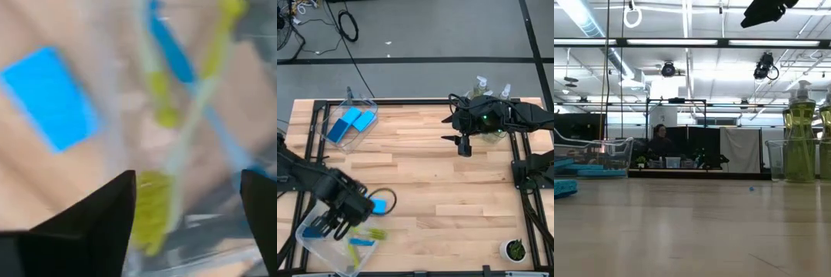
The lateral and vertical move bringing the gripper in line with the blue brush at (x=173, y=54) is 0.2 in to the left and 1.9 in up.
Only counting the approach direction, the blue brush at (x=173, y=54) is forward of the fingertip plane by 7.1 in.
